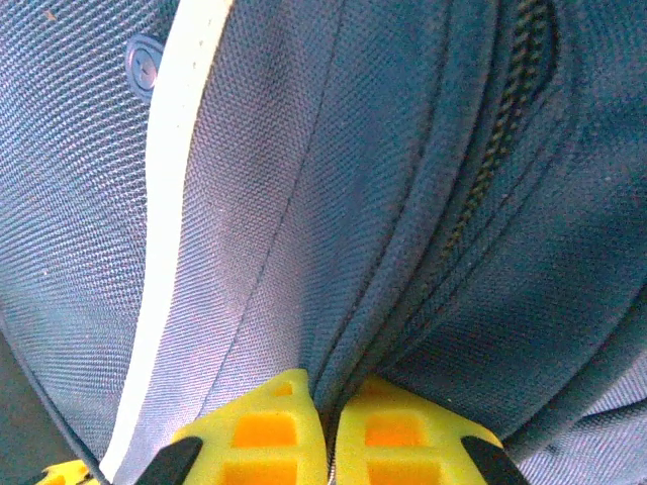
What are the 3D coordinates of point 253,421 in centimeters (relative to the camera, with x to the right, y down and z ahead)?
(-1.3, 3.1, 7.0)

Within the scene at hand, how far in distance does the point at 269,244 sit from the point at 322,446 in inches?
1.77

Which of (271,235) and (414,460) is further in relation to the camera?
(271,235)

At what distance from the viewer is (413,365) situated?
0.263 ft

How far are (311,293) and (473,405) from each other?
0.04 m

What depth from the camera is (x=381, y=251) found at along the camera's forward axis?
0.222ft

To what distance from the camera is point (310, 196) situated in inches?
3.17

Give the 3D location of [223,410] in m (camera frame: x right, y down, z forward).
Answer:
(-0.018, 0.030, 0.071)

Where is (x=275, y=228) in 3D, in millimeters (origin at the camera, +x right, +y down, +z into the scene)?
(-11, -4, 88)

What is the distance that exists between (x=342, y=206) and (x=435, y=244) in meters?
0.02

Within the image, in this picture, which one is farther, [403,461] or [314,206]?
[314,206]

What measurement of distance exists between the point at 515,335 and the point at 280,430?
0.05m

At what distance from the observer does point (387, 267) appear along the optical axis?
0.220 feet

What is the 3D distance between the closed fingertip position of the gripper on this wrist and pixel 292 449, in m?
0.03

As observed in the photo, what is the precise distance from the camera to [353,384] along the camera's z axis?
7.6cm

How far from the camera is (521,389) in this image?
0.07 m

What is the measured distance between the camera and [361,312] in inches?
2.82

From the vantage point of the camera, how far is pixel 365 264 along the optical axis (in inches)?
2.73

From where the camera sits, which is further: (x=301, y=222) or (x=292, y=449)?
(x=301, y=222)

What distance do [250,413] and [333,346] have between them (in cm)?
1.9

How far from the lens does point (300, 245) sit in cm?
8.5

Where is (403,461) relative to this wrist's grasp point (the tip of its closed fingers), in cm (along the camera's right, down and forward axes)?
(1.0, -0.3, -3.5)

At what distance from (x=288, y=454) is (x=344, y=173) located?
0.05 meters
